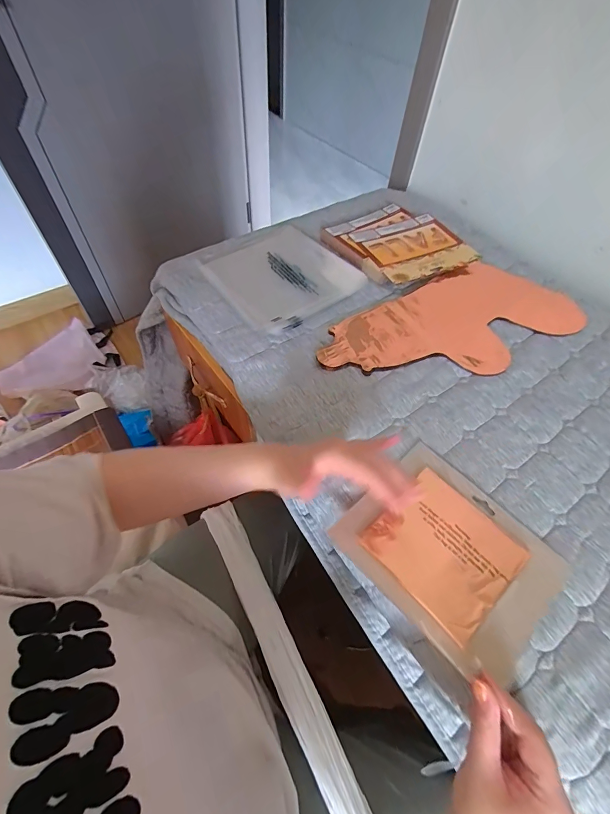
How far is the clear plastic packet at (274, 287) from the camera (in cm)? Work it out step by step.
Opposite edges: (200, 266), (367, 281)
Real size ≈ 28.3 cm
Size in pixels = sqrt((367 - 200)^2 + (281 - 266)^2) = 168 px
Focal length ≈ 350 px
Depth = focal length * real size / size in pixels = 350 * 28.3 / 168 = 59.0 cm
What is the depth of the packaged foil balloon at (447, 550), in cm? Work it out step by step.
Opposite edges: (344, 513), (513, 682)
Real size ≈ 24.7 cm
Size in pixels = sqrt((513 - 344)^2 + (682 - 513)^2) = 239 px
Depth = focal length * real size / size in pixels = 350 * 24.7 / 239 = 36.2 cm
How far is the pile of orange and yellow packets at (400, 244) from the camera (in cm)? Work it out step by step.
Opposite edges: (321, 230), (479, 257)
Real size ≈ 30.0 cm
Size in pixels = sqrt((479 - 321)^2 + (257 - 230)^2) = 160 px
Depth = focal length * real size / size in pixels = 350 * 30.0 / 160 = 65.6 cm
